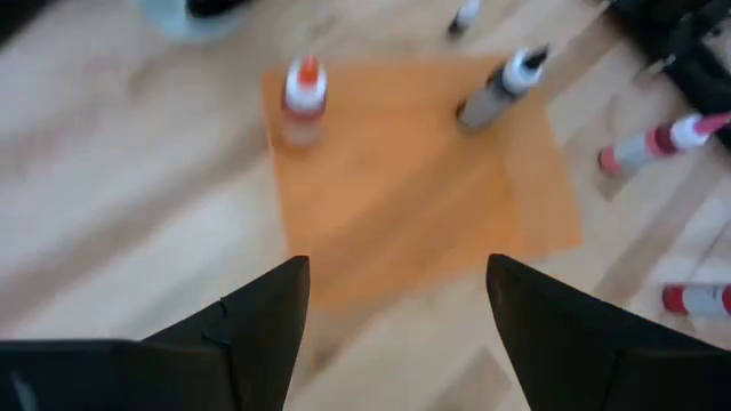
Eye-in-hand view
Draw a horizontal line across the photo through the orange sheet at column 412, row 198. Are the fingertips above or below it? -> Below
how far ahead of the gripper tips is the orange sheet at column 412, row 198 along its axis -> 25.1 cm
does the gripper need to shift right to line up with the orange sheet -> Yes
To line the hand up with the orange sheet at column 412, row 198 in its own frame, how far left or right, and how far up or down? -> Right: 3.3 cm, down: 5.9 cm
